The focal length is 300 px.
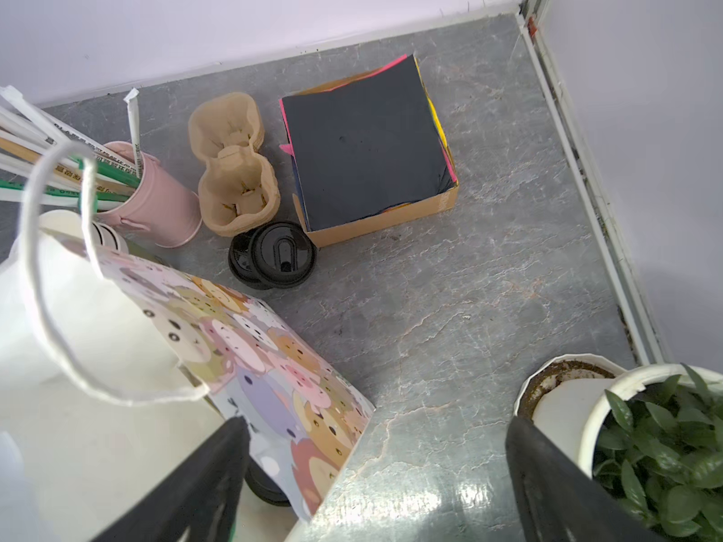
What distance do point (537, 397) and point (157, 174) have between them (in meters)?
0.533

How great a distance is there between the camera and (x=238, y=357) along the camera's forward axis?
0.192 meters

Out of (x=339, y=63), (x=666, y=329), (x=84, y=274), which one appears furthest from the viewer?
(x=339, y=63)

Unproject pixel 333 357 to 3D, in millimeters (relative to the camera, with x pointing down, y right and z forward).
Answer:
(104, -35, 403)

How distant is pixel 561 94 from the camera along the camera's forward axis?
464mm

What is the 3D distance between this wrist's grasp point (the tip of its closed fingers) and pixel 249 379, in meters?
0.108

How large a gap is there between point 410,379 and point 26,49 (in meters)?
0.774

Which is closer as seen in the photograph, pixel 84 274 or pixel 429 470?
pixel 84 274

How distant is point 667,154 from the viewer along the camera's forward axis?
0.339m

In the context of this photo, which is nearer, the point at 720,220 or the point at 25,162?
the point at 720,220

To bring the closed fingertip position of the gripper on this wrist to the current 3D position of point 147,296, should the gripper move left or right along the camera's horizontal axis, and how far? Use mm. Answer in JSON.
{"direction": "left", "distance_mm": 121}

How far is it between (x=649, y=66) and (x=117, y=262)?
55.7cm

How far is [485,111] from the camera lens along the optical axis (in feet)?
1.530

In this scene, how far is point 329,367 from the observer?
0.366 metres

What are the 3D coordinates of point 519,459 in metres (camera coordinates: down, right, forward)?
(0.051, 0.046, 0.088)

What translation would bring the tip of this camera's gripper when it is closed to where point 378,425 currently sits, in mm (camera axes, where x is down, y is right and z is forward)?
(127, 17, 280)

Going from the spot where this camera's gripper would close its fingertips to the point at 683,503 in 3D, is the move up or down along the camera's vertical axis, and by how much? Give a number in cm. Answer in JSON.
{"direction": "down", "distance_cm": 8.3}

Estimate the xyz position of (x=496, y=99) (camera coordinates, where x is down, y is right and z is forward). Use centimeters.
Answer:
(-25.5, 21.6, 47.0)

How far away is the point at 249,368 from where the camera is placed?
0.190m

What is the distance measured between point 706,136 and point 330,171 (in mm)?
417

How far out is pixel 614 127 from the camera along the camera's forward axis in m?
0.399

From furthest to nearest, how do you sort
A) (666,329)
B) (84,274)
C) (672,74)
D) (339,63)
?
(339,63) → (666,329) → (672,74) → (84,274)

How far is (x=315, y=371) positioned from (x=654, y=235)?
444mm

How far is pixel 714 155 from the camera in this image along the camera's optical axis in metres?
0.294

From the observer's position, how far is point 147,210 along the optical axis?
1.264 feet

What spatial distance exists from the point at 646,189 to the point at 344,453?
460 mm

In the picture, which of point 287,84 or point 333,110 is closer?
point 333,110
